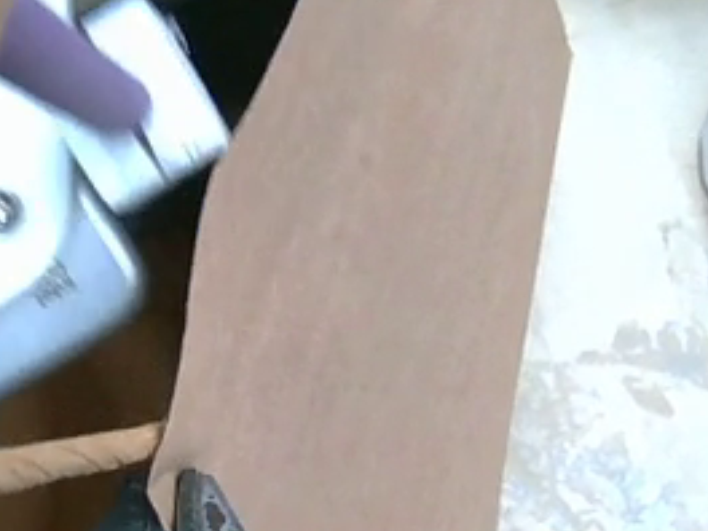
How far does the point at (580, 307) lie from the point of view of this shot? Tell me briefly.
Somewhere near 49.7 centimeters.
Estimate, in the real 3D scene, the distance from the point at (172, 513) to the point at (22, 299). Tell me briefly.
Around 3.6 centimeters.
Quick one: depth of the point at (653, 36)? Tell me briefly.
Depth: 52.6 centimeters.
Compute the depth of the point at (172, 513) in camera coordinates. Tell me briefly.
Close to 12.2 centimeters.
Let me check the distance from the point at (653, 36) to the point at (580, 307). Answer in a sentence.
The distance is about 13.2 centimeters.
Please tell me whether the point at (569, 221) or the point at (25, 242) is farther from the camera. Tell me briefly.
Farther: the point at (569, 221)
